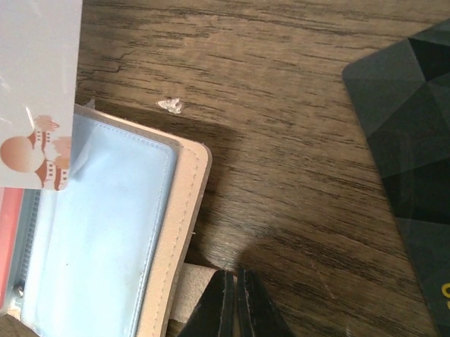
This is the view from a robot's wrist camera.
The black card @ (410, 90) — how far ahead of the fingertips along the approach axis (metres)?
0.011
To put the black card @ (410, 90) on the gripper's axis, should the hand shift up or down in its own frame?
up
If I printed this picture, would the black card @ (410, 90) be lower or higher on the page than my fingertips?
higher
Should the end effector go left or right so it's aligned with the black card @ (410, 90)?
right
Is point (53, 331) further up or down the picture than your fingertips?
down
